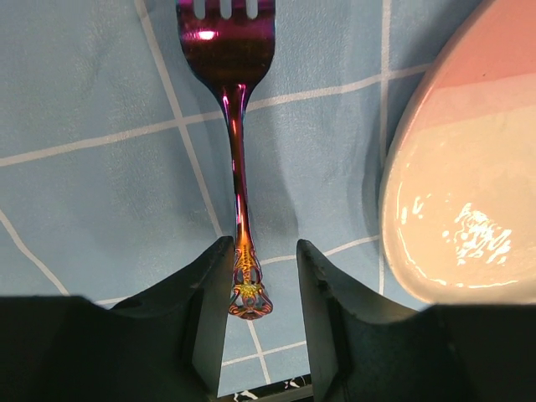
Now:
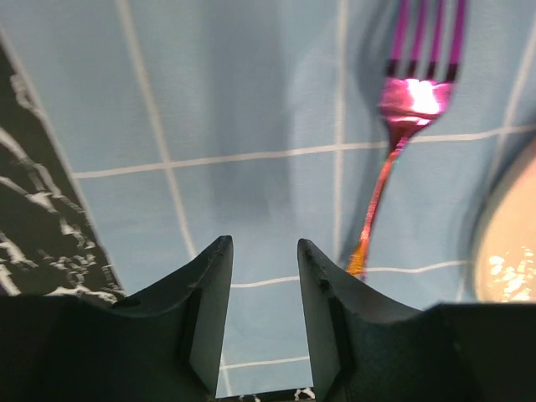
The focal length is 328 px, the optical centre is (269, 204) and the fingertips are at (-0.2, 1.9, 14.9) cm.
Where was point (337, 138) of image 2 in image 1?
[174, 112]
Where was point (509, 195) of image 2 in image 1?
[400, 155]
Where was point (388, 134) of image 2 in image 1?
[216, 98]
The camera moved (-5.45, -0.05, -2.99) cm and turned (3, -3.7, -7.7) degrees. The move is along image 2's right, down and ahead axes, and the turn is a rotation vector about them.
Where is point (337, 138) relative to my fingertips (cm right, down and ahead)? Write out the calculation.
In image 1: (174, 112)
Lens distortion: small
Without the rotation = (174, 112) rotated by (-3, 3.7, 7.7) degrees = (209, 121)
Disparity in x = 209 - 337 = -128 px
Pixels from centre = 209 - 269 = -60 px
Depth = (focal length * move right - pixels from centre * move ahead) / disparity = (328 * (-5.45) - (-60) * (-2.99)) / (-128) = (-1787.6 - 179.4) / (-128) = -1967 / (-128) = 15.4 cm
Right of the camera = (x - centre x) * depth / focal length = (337 - 269) * 15.4 / 328 = 3.2 cm
Down from the camera = (y - centre y) * depth / focal length = (138 - 204) * 15.4 / 328 = -3.1 cm
From the fingertips = (right, down, depth) - fingertips = (3.2, -3.1, 15.4) - (-0.2, 1.9, 14.9) = (3.4, -5.0, 0.5) cm
Between the fingers? no
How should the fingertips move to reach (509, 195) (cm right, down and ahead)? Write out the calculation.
In image 1: (400, 155)
Lens distortion: small
Without the rotation = (400, 155) rotated by (-3, 3.7, 7.7) degrees = (429, 191)
Disparity in x = 429 - 509 = -80 px
Pixels from centre = 429 - 269 = 160 px
Depth = (focal length * move right - pixels from centre * move ahead) / disparity = (328 * (-5.45) - 160 * (-2.99)) / (-80) = (-1787.6 - (-478.4)) / (-80) = -1309.2 / (-80) = 16.4 cm
Right of the camera: about 12.2 cm
Down from the camera: about -0.4 cm
From the fingertips = (right, down, depth) - fingertips = (12.2, -0.4, 16.4) - (-0.2, 1.9, 14.9) = (12.4, -2.3, 1.5) cm
Between the fingers? no
